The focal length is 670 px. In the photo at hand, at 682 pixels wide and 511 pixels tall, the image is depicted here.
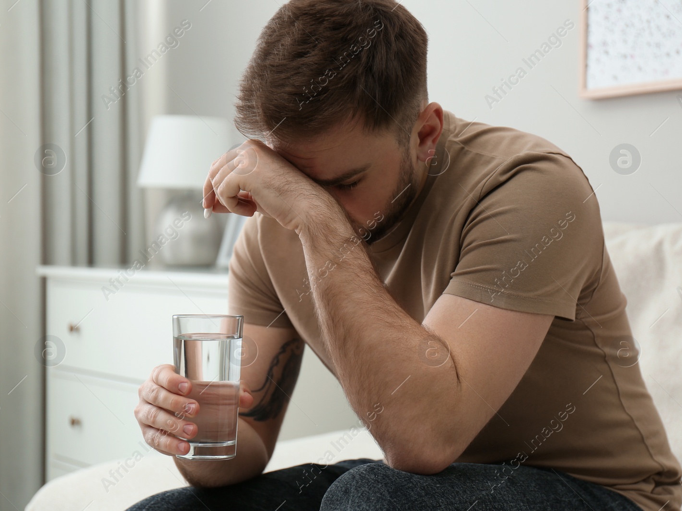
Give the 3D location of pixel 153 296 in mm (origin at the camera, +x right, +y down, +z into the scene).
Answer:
(-521, 114, 1860)

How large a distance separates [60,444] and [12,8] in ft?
4.62

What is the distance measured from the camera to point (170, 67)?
8.58 ft

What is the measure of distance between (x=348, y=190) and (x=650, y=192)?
0.81 m

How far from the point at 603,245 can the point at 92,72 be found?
6.78ft

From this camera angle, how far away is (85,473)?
3.84 ft

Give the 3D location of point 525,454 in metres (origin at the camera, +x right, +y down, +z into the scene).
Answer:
(0.25, 0.27, 0.89)

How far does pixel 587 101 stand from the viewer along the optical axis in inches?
59.8

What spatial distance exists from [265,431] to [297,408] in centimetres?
62

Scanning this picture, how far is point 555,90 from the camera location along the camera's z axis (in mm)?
1561

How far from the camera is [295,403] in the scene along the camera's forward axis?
5.52ft

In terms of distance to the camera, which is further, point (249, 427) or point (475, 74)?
point (475, 74)

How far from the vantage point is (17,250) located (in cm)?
219

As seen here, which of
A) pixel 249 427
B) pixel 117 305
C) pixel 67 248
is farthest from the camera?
pixel 67 248

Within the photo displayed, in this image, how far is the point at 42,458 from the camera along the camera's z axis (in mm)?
2261

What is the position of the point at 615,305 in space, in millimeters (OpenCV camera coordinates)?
(378, 69, 928)

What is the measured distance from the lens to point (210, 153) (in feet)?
6.86

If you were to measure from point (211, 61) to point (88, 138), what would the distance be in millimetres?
522

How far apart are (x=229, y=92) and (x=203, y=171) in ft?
1.50

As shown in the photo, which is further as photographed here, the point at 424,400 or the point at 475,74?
the point at 475,74

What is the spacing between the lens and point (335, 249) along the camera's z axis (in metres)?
0.83

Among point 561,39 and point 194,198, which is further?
point 194,198

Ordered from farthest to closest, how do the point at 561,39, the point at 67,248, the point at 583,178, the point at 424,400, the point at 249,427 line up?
the point at 67,248 > the point at 561,39 > the point at 249,427 > the point at 583,178 > the point at 424,400
